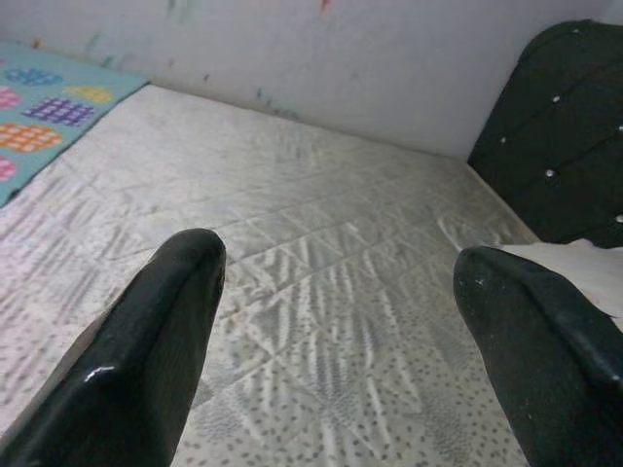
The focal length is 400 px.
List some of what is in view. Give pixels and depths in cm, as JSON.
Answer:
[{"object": "blanket", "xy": [45, 103], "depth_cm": 97.3}]

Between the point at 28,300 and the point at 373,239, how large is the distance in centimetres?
62.4

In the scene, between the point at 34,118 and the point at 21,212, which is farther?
the point at 34,118

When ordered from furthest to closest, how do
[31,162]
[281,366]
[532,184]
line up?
[532,184], [31,162], [281,366]

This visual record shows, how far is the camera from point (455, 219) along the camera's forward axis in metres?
1.088

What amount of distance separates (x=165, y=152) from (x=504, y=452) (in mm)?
888

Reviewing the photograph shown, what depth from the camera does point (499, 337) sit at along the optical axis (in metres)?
0.083

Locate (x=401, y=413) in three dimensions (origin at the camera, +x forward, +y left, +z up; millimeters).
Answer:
(525, -114, -239)

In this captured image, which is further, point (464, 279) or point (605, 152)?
point (605, 152)

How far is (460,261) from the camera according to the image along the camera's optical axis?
102 mm

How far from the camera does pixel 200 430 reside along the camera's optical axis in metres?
0.437

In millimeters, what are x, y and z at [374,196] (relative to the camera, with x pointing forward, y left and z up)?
(1067, -158, 101)

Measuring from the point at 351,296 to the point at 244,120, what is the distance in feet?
2.607

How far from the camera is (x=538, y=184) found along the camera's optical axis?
3.815 ft

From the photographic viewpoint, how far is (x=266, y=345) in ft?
1.825

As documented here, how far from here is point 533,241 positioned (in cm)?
110.4

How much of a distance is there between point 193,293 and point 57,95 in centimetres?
120.5

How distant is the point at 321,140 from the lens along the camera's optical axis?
4.284ft
